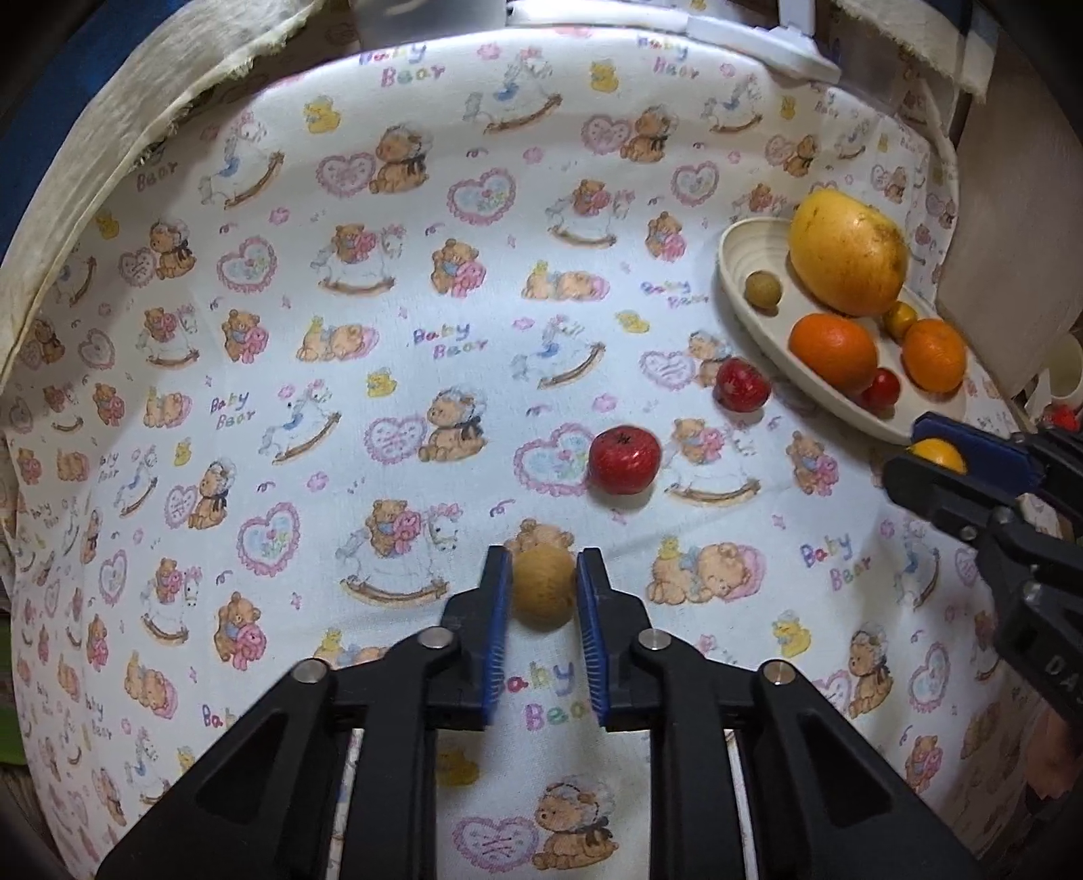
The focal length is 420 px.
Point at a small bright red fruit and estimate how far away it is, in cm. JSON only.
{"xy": [626, 453], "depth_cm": 14.4}
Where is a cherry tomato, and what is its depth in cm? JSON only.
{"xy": [881, 395], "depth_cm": 16.2}
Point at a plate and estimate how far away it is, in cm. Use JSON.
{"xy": [750, 246], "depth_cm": 22.5}
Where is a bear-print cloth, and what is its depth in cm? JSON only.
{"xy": [363, 355], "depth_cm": 20.0}
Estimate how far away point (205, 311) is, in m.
0.169
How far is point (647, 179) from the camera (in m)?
0.197
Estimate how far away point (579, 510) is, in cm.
15.5
